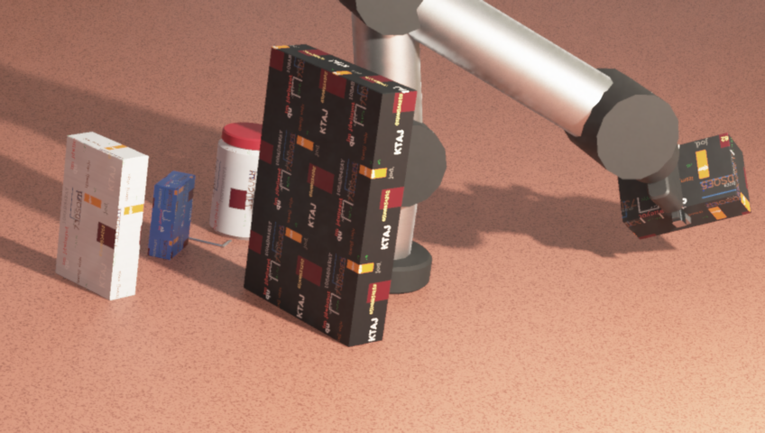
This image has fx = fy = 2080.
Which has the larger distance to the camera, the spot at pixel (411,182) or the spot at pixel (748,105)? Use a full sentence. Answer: Of the spot at pixel (411,182) and the spot at pixel (748,105), the camera is farther from the spot at pixel (748,105).
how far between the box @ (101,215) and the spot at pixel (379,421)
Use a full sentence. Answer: As the crow flies, the box @ (101,215) to the spot at pixel (379,421) is 1.4 ft.
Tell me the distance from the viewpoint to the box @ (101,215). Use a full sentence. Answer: The scene depth at the box @ (101,215) is 7.7 ft.
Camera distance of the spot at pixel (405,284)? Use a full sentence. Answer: As far as I can tell, the spot at pixel (405,284) is 8.1 ft from the camera.
